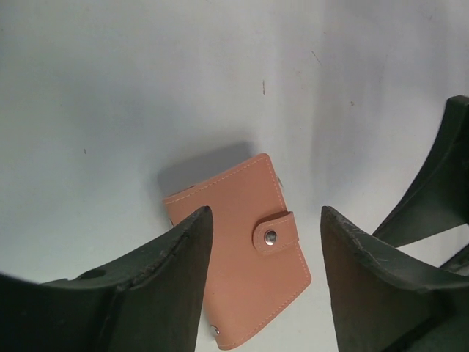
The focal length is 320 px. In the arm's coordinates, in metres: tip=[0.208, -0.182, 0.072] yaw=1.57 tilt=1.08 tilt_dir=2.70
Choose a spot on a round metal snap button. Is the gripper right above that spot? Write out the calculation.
Round metal snap button: at (270, 235)
Going straight down, the gripper lands at: (201, 209)
Offset right in the picture ≈ 0.039 m
Offset up in the picture ≈ -0.018 m
Picture right, in the arm's axes = (cos(yaw), sin(yaw)) = (cos(1.57), sin(1.57)) = (0.001, 1.000)
Picture up, in the arm's axes = (-sin(yaw), cos(yaw)) = (-1.000, 0.001)
Move = offset right × picture right + offset up × picture up = 0.039 × (0.001, 1.000) + (-0.018) × (-1.000, 0.001) = (0.018, 0.039) m
Target = tip + move = (0.208, -0.182) + (0.018, 0.039) = (0.226, -0.143) m
Distance to move = √(0.018² + 0.039²) = 0.043 m
Lined up (within 0.02 m)? 0.043 ≥ 0.02, so no
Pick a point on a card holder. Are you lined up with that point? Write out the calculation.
Card holder: at (257, 274)
Going straight down, the gripper lands at: (201, 209)
Offset right in the picture ≈ 0.031 m
Offset up in the picture ≈ -0.043 m
Picture right, in the arm's axes = (cos(yaw), sin(yaw)) = (cos(1.57), sin(1.57)) = (0.001, 1.000)
Picture up, in the arm's axes = (-sin(yaw), cos(yaw)) = (-1.000, 0.001)
Move = offset right × picture right + offset up × picture up = 0.031 × (0.001, 1.000) + (-0.043) × (-1.000, 0.001) = (0.043, 0.031) m
Target = tip + move = (0.208, -0.182) + (0.043, 0.031) = (0.251, -0.151) m
Distance to move = √(0.043² + 0.031²) = 0.053 m
Lined up (within 0.02 m)? 0.053 ≥ 0.02, so no
